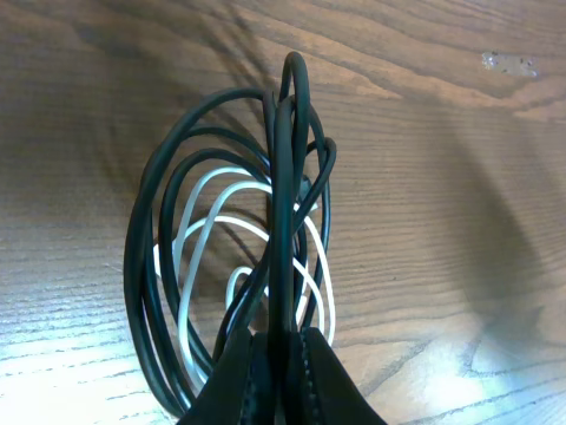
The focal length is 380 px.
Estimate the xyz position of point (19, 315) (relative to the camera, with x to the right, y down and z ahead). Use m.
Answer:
(-0.116, 0.045, 0.164)

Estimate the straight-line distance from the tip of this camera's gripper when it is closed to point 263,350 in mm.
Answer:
14

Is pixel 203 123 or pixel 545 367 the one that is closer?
pixel 203 123

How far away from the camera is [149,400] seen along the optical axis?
0.627 feet

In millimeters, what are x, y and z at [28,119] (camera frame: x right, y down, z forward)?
(-112, -41, 166)

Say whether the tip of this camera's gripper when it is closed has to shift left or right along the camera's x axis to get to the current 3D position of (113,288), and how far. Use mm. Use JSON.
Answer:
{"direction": "left", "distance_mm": 80}

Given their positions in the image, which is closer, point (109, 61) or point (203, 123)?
point (109, 61)

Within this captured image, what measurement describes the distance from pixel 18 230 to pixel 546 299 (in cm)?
43.9

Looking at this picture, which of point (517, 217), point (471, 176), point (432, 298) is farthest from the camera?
point (517, 217)

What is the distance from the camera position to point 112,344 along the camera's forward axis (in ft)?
0.601

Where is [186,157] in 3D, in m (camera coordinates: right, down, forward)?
(-0.047, -0.027, 0.187)

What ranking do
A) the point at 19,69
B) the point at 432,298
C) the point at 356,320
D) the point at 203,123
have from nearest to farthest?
the point at 19,69 → the point at 203,123 → the point at 356,320 → the point at 432,298

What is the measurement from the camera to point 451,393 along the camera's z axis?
1.007ft

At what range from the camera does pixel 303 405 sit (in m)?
0.065

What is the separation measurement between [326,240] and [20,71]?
6.89 inches

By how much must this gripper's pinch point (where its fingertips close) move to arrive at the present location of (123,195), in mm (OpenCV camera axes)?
(-76, -42, 90)

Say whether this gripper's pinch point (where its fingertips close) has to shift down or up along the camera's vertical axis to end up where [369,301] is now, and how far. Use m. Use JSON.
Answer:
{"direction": "down", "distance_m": 0.027}

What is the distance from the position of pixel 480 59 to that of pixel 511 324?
0.772 feet

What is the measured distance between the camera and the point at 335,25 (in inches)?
9.78

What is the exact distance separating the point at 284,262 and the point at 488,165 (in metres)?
0.305

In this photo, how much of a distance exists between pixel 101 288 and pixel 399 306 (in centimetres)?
19.9

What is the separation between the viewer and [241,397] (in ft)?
0.199

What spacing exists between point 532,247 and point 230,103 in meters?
0.321

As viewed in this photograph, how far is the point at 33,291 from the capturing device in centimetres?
16.7

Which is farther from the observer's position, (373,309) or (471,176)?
(471,176)

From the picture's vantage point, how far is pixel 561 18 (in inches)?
15.38

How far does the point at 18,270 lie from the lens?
16.4 cm
